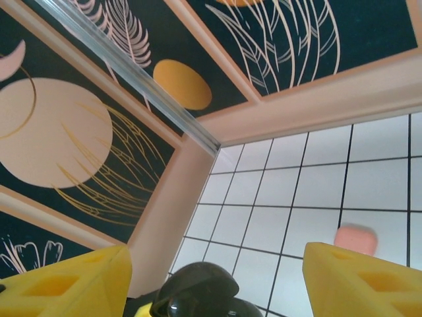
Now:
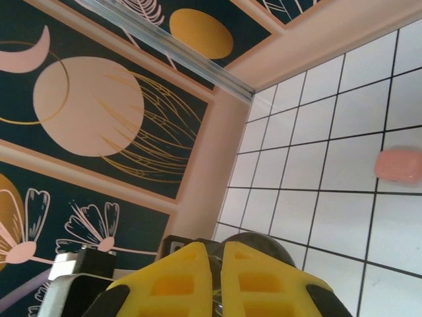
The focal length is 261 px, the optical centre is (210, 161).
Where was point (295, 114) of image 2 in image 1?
[260, 176]
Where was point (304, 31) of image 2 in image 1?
[277, 105]
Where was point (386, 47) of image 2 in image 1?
[344, 136]
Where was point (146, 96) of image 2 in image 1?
[116, 132]
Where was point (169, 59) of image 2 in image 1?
[145, 99]
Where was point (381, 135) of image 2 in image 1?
[338, 211]
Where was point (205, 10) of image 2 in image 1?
[193, 67]
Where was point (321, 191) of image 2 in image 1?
[283, 256]
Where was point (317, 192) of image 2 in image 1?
[279, 256]
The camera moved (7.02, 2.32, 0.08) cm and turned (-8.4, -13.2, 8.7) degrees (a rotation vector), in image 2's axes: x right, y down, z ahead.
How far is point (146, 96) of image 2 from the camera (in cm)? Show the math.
Same point in image 1: (116, 132)
Lens distortion: small
Without the rotation = (116, 132) rotated by (8.4, 13.2, -8.7) degrees = (172, 105)
Disparity in x = 172 − 146 = 26 px
Pixels from centre = 172 − 210 = -38 px
Depth = (focal length × move right − pixels from centre × move ahead) / disparity = (261 × 7.02 − (-38) × 0.08) / 26 = (1832.22 − (-3.04)) / 26 = 1835.26 / 26 = 70.6 cm
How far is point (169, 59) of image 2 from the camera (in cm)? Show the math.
Same point in image 1: (145, 99)
Lens distortion: small
Without the rotation = (145, 99) rotated by (8.4, 13.2, -8.7) degrees = (193, 66)
Disparity in x = 193 − 169 = 24 px
Pixels from centre = 193 − 210 = -17 px
Depth = (focal length × move right − pixels from centre × move ahead) / disparity = (261 × 7.02 − (-17) × 0.08) / 24 = (1832.22 − (-1.36)) / 24 = 1833.58 / 24 = 76.4 cm
